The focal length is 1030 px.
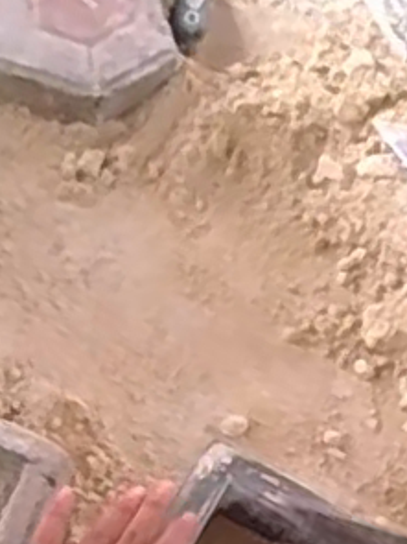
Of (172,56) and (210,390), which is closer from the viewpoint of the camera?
(210,390)

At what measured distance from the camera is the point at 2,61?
0.893 metres

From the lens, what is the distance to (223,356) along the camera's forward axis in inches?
31.99

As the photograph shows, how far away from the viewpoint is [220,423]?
0.768 m

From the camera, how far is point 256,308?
0.840 meters

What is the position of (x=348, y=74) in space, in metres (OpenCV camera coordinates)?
(0.125, -0.169, 0.954)

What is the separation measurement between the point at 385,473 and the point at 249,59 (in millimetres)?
407

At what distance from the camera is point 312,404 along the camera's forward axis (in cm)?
79.2

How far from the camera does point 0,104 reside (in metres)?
0.935

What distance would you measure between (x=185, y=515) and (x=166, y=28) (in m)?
0.485

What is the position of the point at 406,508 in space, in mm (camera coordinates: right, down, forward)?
(147, 171, 749)

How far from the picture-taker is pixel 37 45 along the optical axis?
906 millimetres

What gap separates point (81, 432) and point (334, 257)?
259 millimetres

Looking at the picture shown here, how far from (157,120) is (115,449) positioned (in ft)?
0.973

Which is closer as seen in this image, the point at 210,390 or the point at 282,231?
the point at 210,390

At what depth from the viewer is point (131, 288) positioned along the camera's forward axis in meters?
0.841

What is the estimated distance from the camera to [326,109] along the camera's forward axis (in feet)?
3.015

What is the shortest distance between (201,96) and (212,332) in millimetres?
215

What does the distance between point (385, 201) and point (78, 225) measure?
250 mm

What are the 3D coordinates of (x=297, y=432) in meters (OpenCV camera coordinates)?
(0.070, 0.120, 0.774)
